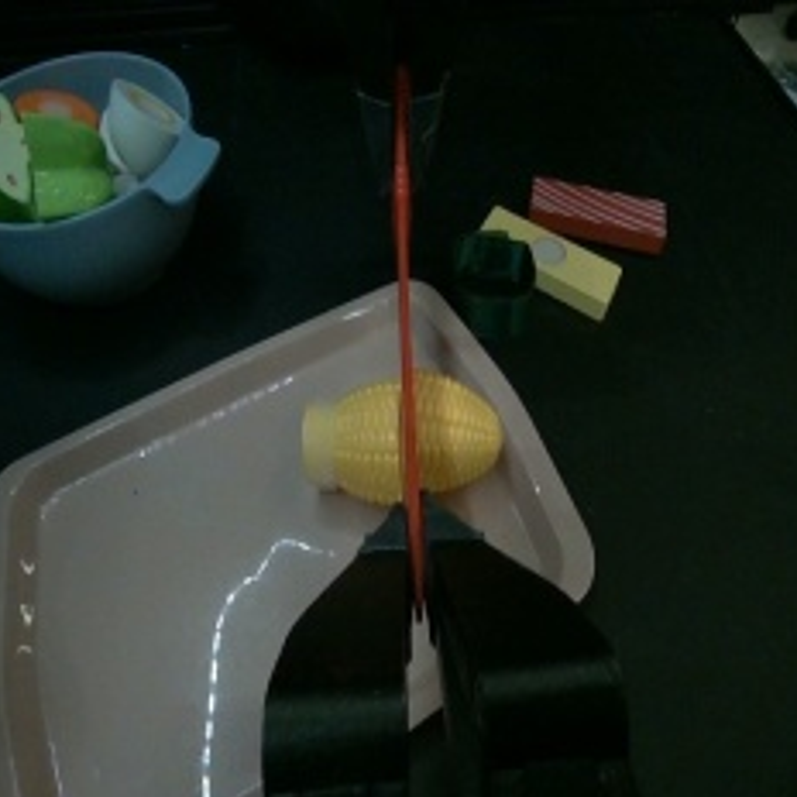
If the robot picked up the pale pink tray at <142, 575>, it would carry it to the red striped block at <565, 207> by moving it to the right in the frame.
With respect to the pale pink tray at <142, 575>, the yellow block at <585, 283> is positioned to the right in the frame.
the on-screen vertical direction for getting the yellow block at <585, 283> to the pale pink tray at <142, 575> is down
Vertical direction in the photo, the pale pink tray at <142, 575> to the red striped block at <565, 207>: up.
